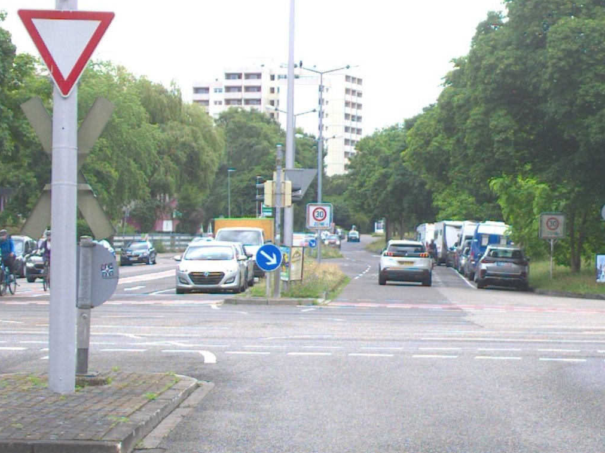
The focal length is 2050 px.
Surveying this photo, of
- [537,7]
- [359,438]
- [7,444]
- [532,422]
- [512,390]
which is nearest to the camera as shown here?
[7,444]

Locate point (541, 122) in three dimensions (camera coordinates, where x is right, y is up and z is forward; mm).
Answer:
(8103, 3512, 69411)

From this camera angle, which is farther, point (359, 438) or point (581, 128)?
point (581, 128)

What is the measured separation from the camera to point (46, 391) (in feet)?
57.9

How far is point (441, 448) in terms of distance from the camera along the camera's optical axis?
1446cm

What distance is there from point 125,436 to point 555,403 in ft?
15.3

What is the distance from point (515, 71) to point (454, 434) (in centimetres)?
5220

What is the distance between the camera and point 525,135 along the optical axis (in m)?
66.5

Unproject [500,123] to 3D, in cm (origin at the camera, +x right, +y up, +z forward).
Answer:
(652, 338, 6739)

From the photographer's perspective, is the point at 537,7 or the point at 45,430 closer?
the point at 45,430

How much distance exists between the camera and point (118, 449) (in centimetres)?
1371

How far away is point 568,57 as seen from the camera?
6480cm

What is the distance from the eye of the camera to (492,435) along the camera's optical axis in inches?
597

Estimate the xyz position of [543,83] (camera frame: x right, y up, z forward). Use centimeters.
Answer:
(785, 464, 6678)

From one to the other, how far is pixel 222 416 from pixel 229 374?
3827mm

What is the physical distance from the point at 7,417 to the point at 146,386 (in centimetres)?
311

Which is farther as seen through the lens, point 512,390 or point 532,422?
point 512,390

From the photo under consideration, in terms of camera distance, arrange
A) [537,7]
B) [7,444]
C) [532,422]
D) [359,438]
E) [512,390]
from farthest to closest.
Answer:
[537,7] → [512,390] → [532,422] → [359,438] → [7,444]

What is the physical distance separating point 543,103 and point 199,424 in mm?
55705

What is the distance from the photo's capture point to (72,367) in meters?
20.7

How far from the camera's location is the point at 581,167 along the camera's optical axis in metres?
67.4

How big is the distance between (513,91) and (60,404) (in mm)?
51732

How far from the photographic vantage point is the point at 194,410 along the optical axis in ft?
55.1
